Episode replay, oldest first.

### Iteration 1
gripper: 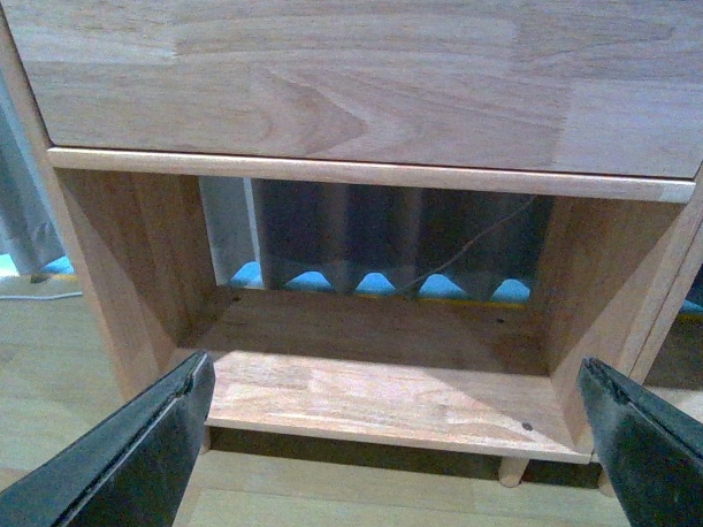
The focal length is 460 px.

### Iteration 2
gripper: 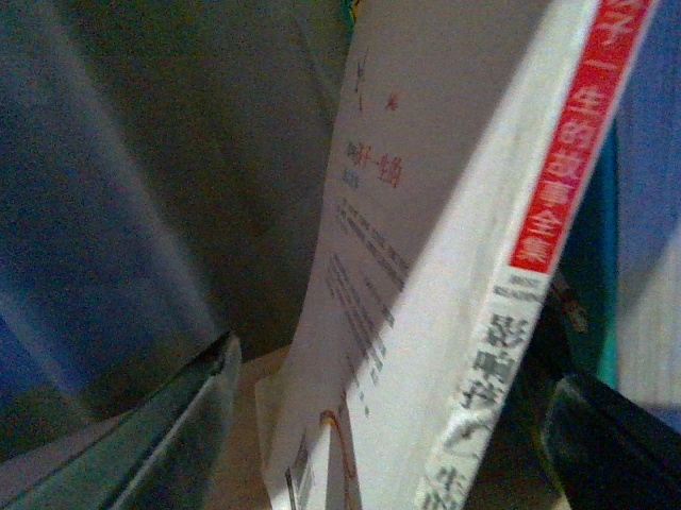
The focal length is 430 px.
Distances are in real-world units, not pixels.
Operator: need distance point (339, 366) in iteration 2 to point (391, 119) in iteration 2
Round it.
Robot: Approximately 0.07 metres.
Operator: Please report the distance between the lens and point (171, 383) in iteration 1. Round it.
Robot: Maybe 0.09 metres.
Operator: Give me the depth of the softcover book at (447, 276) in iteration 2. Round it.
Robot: Estimated at 0.07 metres.
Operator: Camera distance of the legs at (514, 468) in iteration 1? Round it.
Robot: 0.64 metres, roughly.
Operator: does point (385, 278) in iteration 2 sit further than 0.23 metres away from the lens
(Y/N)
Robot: N
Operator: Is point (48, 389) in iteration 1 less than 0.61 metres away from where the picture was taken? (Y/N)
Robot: N
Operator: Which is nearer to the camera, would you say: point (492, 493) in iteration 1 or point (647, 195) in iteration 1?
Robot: Point (647, 195) in iteration 1 is closest.
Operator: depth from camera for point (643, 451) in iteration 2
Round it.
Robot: Approximately 0.07 metres.
